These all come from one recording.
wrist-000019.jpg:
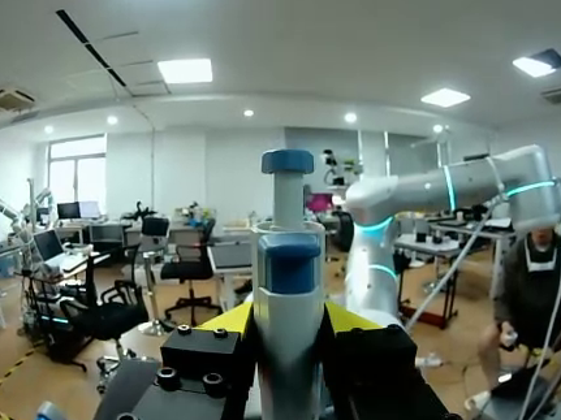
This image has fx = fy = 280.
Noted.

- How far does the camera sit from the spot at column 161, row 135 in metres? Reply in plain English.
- The z-distance from the camera to the spot at column 161, row 135 is 4.85 m.
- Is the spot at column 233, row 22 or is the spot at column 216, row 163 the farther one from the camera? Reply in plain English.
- Of the spot at column 233, row 22 and the spot at column 216, row 163, the one farther from the camera is the spot at column 216, row 163.
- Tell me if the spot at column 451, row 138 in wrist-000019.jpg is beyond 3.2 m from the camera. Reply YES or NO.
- YES
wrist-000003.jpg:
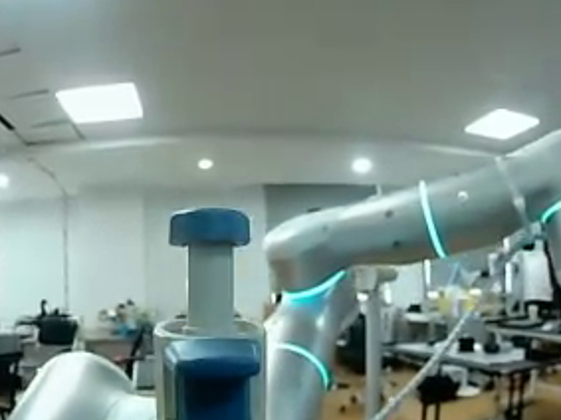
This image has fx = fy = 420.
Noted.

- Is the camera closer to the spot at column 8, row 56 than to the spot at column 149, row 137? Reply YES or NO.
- YES
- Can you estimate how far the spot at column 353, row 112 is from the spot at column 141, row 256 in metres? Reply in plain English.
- The spot at column 353, row 112 lies at a distance from the spot at column 141, row 256 of about 3.05 m.
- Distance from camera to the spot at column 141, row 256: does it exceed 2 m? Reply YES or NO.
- YES
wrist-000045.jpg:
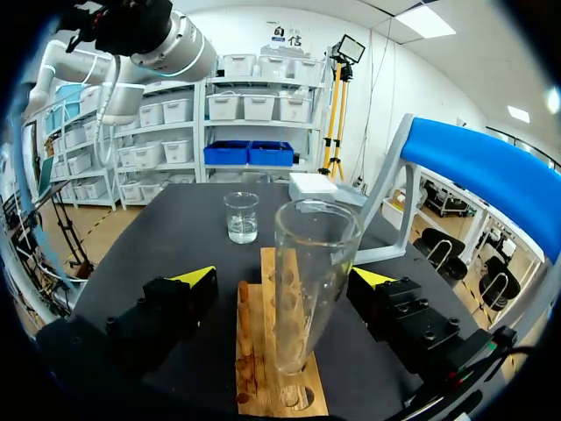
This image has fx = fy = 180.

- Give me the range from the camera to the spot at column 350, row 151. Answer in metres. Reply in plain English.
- In camera coordinates, the spot at column 350, row 151 has a depth of 2.32 m.
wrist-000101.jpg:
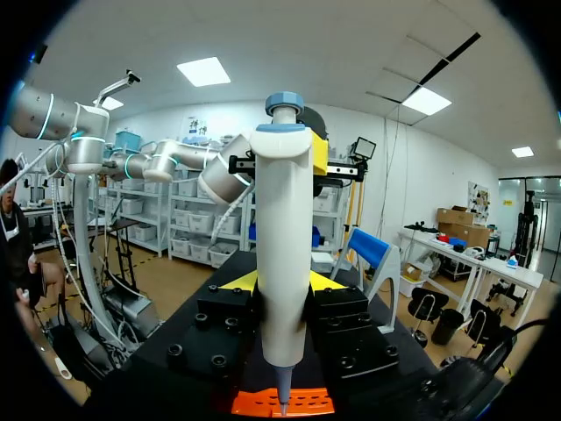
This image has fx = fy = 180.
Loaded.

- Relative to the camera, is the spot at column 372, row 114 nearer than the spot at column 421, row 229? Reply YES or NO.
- NO
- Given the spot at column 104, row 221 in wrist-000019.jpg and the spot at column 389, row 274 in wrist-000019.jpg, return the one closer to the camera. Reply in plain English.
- Between the spot at column 104, row 221 in wrist-000019.jpg and the spot at column 389, row 274 in wrist-000019.jpg, the one more in the foreground is the spot at column 389, row 274 in wrist-000019.jpg.
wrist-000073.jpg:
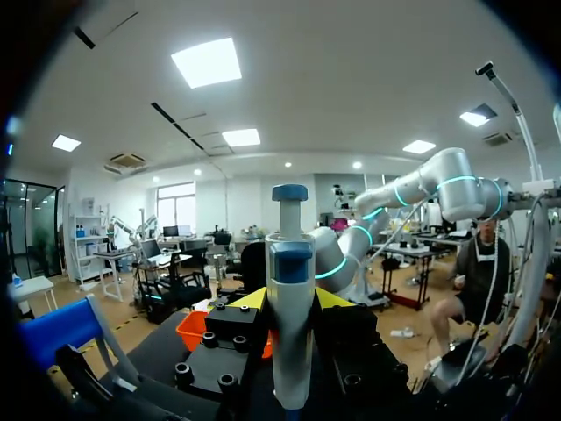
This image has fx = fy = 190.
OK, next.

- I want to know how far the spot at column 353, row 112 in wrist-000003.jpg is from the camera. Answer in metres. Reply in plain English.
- The z-distance from the camera to the spot at column 353, row 112 in wrist-000003.jpg is 3.76 m.
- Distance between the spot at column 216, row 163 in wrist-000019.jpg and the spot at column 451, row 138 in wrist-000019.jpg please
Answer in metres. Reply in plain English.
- The vector from the spot at column 216, row 163 in wrist-000019.jpg to the spot at column 451, row 138 in wrist-000019.jpg has a length of 4.97 m.
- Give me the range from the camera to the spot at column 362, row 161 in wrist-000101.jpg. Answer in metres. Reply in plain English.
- Looking through the camera, the spot at column 362, row 161 in wrist-000101.jpg is about 2.07 m away.
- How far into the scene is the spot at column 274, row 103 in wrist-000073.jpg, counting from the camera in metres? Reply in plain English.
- The camera's distance to the spot at column 274, row 103 in wrist-000073.jpg comes out to 2.06 m.
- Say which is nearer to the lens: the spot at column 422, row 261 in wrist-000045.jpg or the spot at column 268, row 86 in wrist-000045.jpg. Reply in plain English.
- The nearer to the camera, of the spot at column 422, row 261 in wrist-000045.jpg and the spot at column 268, row 86 in wrist-000045.jpg, is the spot at column 422, row 261 in wrist-000045.jpg.
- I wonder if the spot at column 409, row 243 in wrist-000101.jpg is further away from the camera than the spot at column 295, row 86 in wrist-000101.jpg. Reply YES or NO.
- YES
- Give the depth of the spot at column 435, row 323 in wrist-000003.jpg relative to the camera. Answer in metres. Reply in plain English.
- From the lens, the spot at column 435, row 323 in wrist-000003.jpg is about 4.80 m away.
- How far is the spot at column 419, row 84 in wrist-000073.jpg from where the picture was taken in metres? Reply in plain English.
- The spot at column 419, row 84 in wrist-000073.jpg is at a depth of 1.33 m.
